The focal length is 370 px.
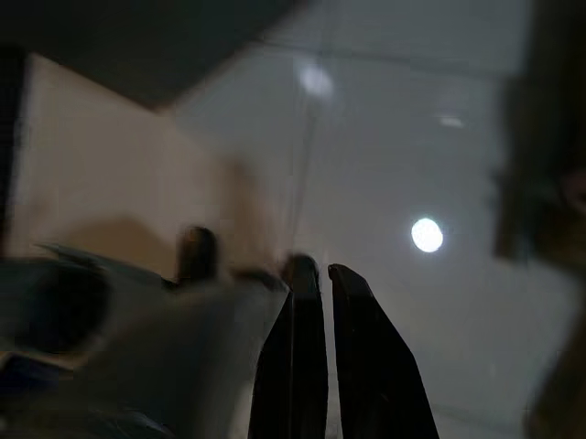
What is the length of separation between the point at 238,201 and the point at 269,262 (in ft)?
0.375

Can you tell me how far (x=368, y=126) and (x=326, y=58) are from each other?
132mm

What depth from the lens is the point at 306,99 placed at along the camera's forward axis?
607mm

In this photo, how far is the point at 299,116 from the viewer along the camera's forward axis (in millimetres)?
608

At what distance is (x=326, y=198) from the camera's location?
595 millimetres

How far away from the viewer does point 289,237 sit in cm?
60.1

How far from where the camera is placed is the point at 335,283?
0.101m

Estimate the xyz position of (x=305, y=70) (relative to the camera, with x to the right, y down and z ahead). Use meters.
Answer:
(0.020, -0.235, 0.610)

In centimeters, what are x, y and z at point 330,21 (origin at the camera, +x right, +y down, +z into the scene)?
(6.2, -31.5, 60.6)

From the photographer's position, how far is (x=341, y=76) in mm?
599

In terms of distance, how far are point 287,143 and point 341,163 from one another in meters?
0.096

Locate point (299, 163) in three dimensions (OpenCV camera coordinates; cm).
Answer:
(1.1, -8.3, 60.4)

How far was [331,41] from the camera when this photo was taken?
604mm

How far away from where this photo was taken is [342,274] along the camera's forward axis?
0.328 feet

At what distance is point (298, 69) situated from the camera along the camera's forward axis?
61.1 centimetres
